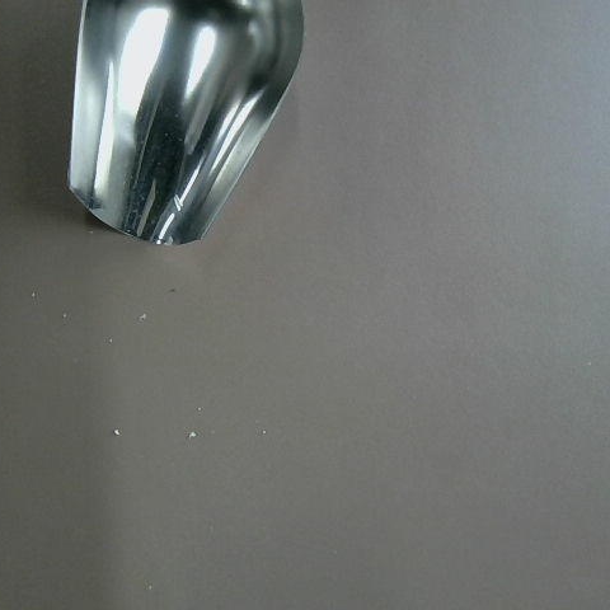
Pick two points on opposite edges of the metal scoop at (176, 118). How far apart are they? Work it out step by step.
Actual size ≈ 8.9 cm
Endpoints: (73, 111), (269, 125)
Apparent size = √((269 − 73)² + (125 − 111)²) = 196 px
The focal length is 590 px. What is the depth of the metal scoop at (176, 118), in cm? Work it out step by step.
Depth = focal length × actual size / apparent size = 590 × 8.9 / 196 = 26.8 cm
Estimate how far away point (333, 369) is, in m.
0.315
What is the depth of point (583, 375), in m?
0.326
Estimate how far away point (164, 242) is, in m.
0.289
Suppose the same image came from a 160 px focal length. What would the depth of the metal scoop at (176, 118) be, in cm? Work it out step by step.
Depth = focal length × actual size / apparent size = 160 × 8.9 / 196 = 7.3 cm
